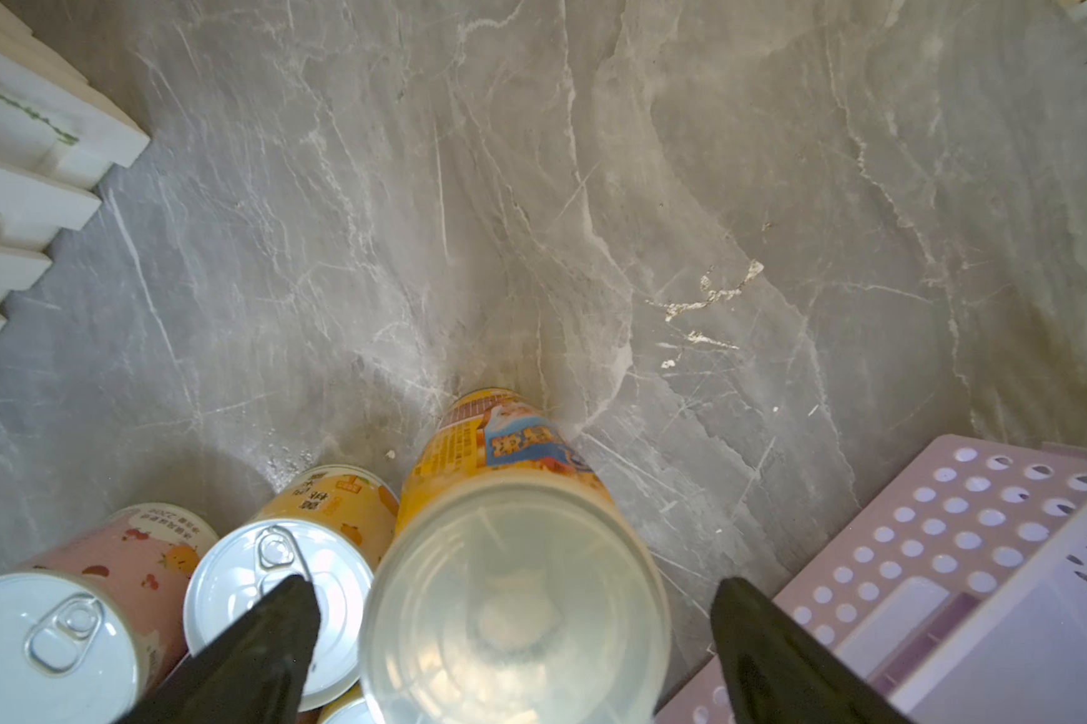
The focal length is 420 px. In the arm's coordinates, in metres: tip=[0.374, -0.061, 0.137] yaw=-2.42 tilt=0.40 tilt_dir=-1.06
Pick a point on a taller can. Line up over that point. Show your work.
Taller can: pixel (515, 638)
Where the gripper would land: (508, 599)
Gap right in the image ≈ 0.001 m
Gap up in the image ≈ -0.001 m
Image right, in the arm's axes = (cos(yaw), sin(yaw)) = (cos(-2.42), sin(-2.42)) = (-0.751, -0.661)
Image up, in the arm's axes = (-sin(yaw), cos(yaw)) = (0.661, -0.751)
Move = gap right × image right + gap up × image up = 0.001 × (-0.751, -0.661) + (-0.001) × (0.661, -0.751) = (-0.001, 0.000) m
Target = tip + move = (0.374, -0.061) + (-0.001, 0.000) = (0.373, -0.061) m
Distance to move = √((-0.001)² + 0.000²) = 0.001 m
Lined up before moving (within 0.02 m)? 0.001 < 0.02, so yes
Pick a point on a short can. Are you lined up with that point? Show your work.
Short can: pixel (57, 641)
Where the gripper would land: (508, 599)
Gap right in the image ≈ -0.165 m
Gap up in the image ≈ -0.052 m
Image right, in the arm's axes = (cos(yaw), sin(yaw)) = (cos(-2.42), sin(-2.42)) = (-0.751, -0.661)
Image up, in the arm's axes = (-sin(yaw), cos(yaw)) = (0.661, -0.751)
Move = gap right × image right + gap up × image up = -0.165 × (-0.751, -0.661) + (-0.052) × (0.661, -0.751) = (0.090, 0.148) m
Target = tip + move = (0.374, -0.061) + (0.090, 0.148) = (0.464, 0.087) m
Distance to move = √(0.090² + 0.148²) = 0.173 m
Lined up (within 0.02 m)? 0.173 ≥ 0.02, so no
